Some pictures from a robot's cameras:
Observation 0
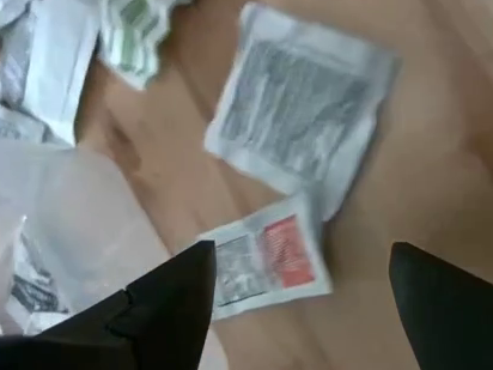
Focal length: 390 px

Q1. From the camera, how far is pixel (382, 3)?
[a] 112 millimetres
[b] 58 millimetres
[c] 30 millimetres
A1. a

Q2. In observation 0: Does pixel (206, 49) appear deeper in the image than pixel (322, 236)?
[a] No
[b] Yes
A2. b

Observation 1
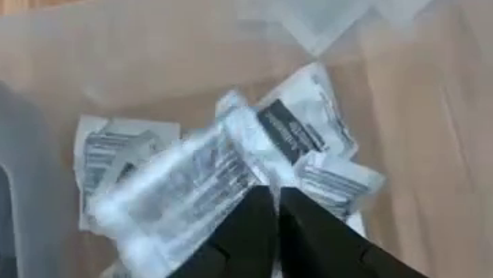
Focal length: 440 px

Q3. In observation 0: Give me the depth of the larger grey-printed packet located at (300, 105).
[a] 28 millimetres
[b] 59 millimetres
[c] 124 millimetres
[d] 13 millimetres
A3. c

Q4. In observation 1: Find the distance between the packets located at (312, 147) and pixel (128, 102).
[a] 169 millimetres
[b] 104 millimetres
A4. b

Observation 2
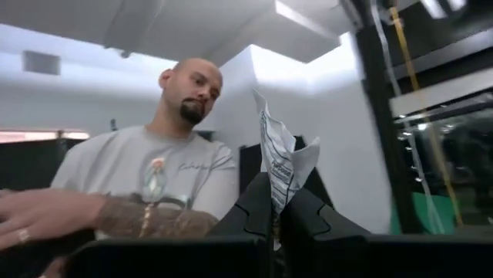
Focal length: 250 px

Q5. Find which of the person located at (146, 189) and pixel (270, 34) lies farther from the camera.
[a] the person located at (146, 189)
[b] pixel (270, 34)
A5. b

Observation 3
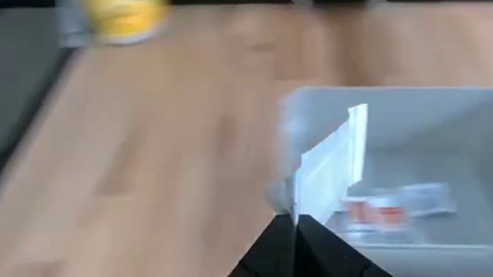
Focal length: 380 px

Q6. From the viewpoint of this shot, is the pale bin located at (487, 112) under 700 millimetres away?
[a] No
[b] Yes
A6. b

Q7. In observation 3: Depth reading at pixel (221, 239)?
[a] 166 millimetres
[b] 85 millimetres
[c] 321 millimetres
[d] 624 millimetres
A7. c

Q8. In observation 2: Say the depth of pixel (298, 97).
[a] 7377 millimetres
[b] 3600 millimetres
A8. b

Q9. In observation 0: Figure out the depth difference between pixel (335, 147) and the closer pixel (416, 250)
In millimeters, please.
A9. 22 millimetres

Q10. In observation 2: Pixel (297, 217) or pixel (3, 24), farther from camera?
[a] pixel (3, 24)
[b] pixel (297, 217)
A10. a

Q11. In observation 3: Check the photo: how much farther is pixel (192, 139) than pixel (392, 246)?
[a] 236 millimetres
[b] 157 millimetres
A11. b

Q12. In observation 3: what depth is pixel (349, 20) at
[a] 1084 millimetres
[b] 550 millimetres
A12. b

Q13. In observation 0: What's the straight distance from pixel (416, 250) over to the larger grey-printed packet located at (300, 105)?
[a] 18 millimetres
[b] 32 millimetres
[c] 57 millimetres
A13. c

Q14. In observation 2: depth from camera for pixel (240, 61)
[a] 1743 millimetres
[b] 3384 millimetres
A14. b

